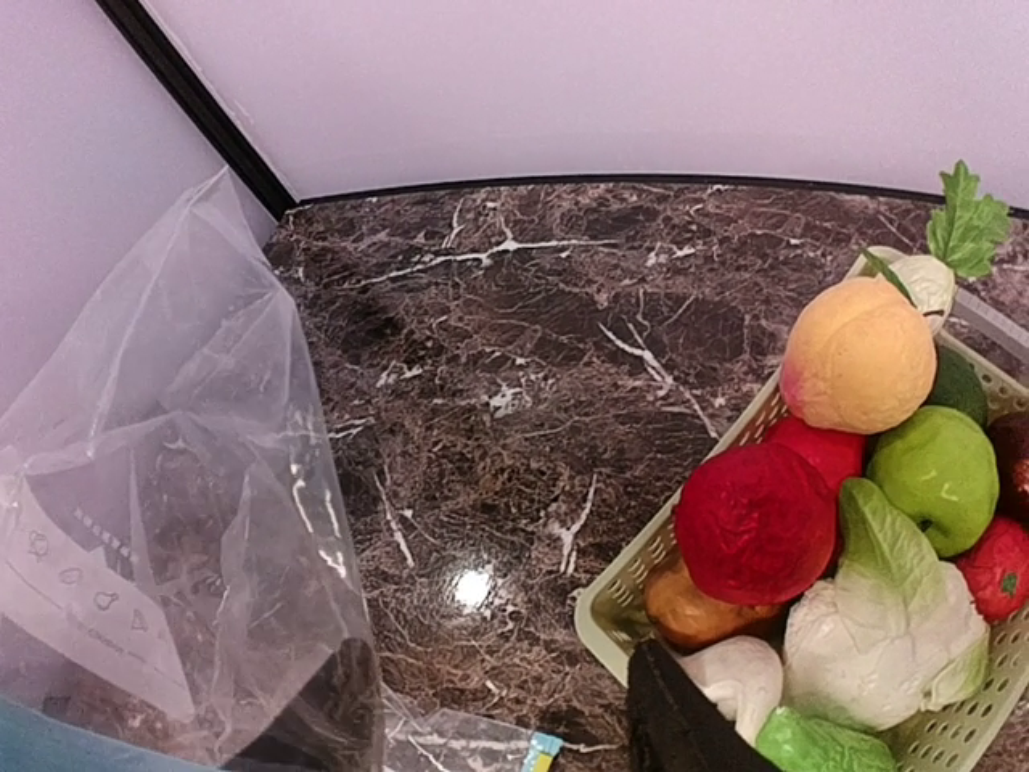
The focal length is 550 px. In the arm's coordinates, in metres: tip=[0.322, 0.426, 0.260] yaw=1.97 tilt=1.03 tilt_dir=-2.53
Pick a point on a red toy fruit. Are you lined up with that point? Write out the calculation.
Red toy fruit: pixel (833, 451)
Where the gripper would land if lowered vertically: (636, 678)
Offset right in the picture: about 0.121 m
Offset up in the picture: about 0.096 m
Picture right, in the arm's axes = (cos(yaw), sin(yaw)) = (cos(1.97), sin(1.97)) = (-0.389, 0.921)
Picture up, in the arm's axes = (-sin(yaw), cos(yaw)) = (-0.921, -0.389)
Move = offset right * picture right + offset up * picture up = 0.121 * (-0.389, 0.921) + 0.096 * (-0.921, -0.389) = (-0.135, 0.074) m
New position = tip + move = (0.322, 0.426) + (-0.135, 0.074) = (0.187, 0.500) m
Distance to move = sqrt((-0.135)^2 + 0.074^2) = 0.154 m
Lined up (within 0.02 m)? 0.154 >= 0.02, so no
